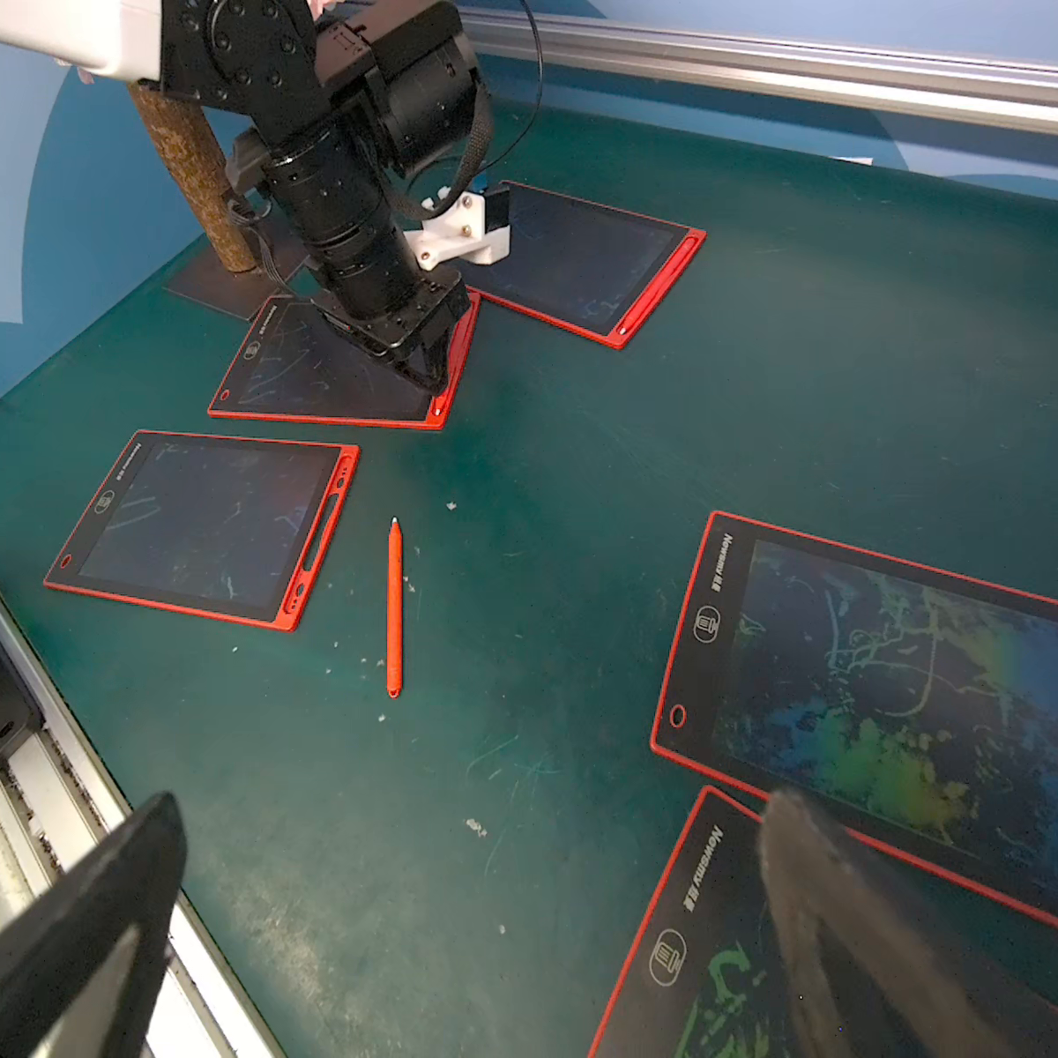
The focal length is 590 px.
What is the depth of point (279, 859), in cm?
32.6
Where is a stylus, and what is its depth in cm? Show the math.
Location: (396, 538)
Edges: (393, 697), (396, 519)
Size in the image = √((396 − 393)² + (697 − 519)²) = 178 px
True size ≈ 11.6 cm
Depth = focal length × true size ÷ size in the image = 590 × 11.6 ÷ 178 = 38.4 cm
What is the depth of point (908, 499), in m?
0.36
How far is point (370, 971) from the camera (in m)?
0.29
